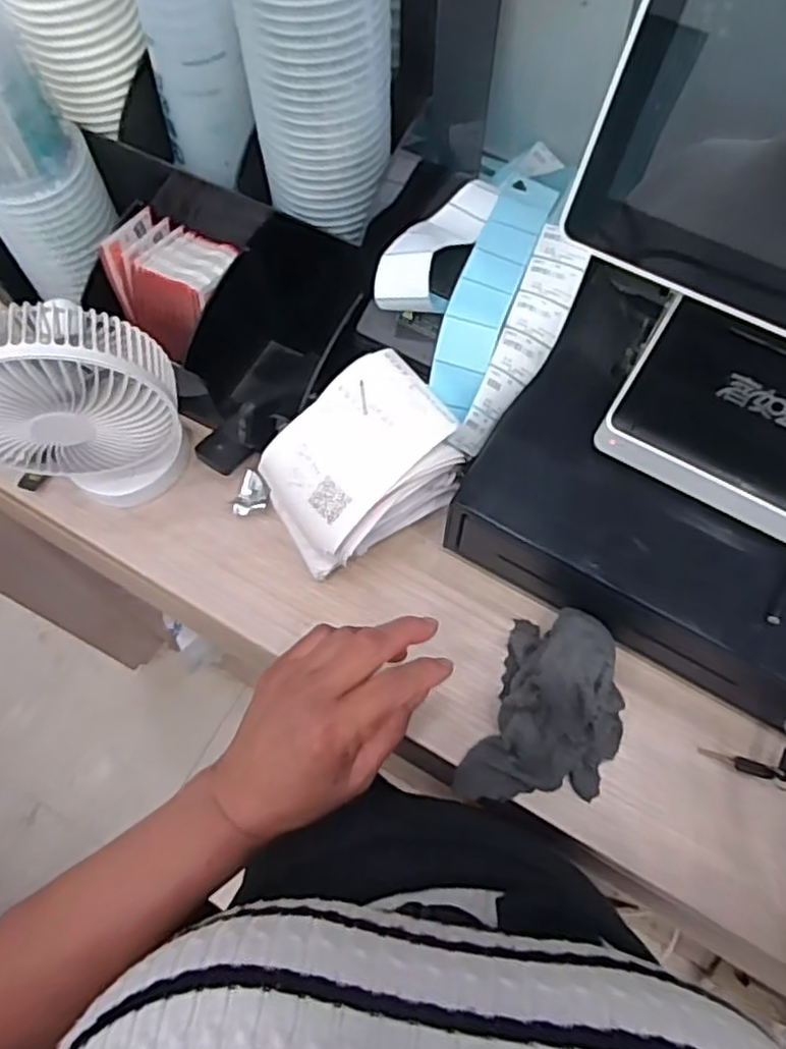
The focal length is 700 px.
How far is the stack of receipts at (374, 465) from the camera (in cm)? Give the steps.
Opposite edges: (273, 509), (445, 407)
Actual size ≈ 15.2 cm
Size in pixels = √((445 - 273)² + (509 - 407)²) = 200 px
Depth = focal length · actual size / size in pixels = 700 · 15.2 / 200 = 53.2 cm
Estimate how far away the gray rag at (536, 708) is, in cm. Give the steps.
Opposite edges: (575, 609), (500, 801)
Actual size ≈ 14.2 cm
Size in pixels = √((575 - 500)² + (801 - 609)²) = 206 px
Depth = focal length · actual size / size in pixels = 700 · 14.2 / 206 = 48.3 cm
